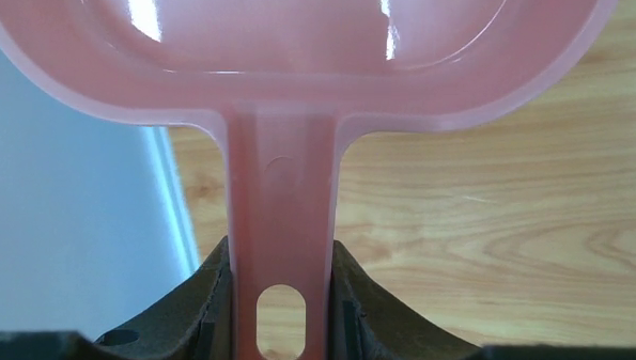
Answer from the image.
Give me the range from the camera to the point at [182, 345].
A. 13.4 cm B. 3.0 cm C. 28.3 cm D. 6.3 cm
D

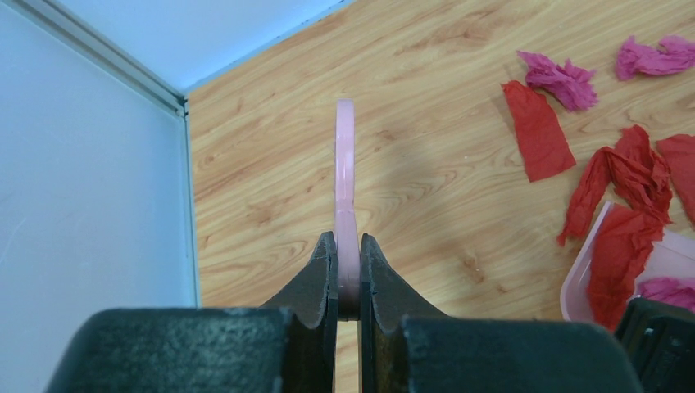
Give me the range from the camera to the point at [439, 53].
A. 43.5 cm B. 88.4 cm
A

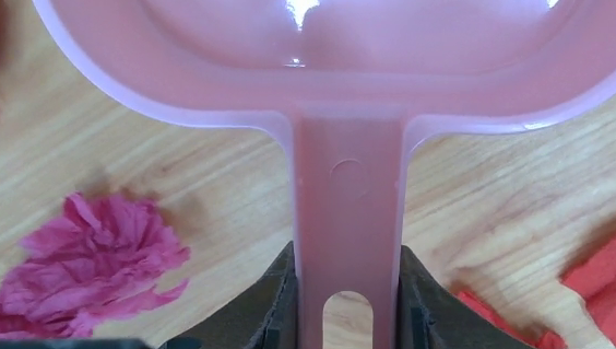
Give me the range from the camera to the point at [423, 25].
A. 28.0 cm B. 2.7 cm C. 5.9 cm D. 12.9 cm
D

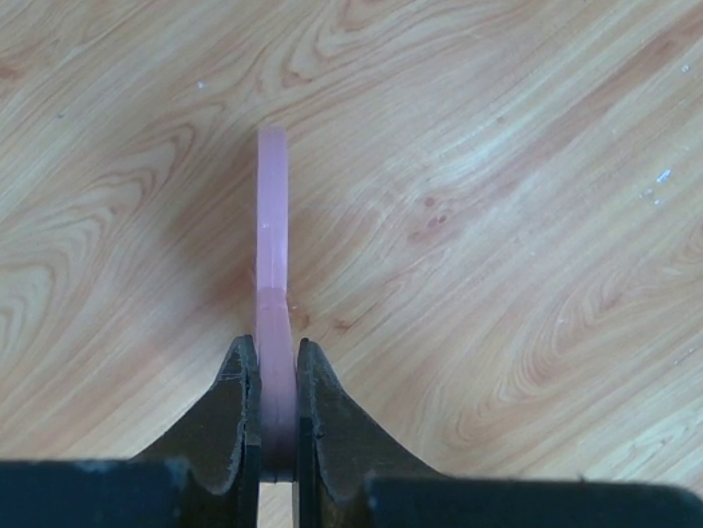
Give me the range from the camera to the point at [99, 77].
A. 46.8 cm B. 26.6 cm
B

